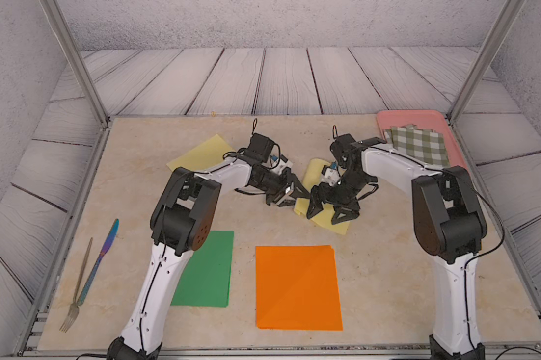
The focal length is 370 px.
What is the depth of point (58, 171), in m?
1.008
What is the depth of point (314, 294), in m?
0.867
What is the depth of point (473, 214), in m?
0.589
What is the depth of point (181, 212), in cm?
65.4
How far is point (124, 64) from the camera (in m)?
1.121
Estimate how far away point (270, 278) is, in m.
0.886
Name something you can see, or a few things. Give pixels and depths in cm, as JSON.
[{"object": "iridescent blue knife", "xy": [109, 241], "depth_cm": 95.1}]
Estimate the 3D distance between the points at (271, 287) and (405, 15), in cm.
78.8
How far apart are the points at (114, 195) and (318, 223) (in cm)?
57.8
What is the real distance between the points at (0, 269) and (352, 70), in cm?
102.8
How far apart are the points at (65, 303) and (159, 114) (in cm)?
63.7
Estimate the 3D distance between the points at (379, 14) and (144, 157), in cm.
79.6
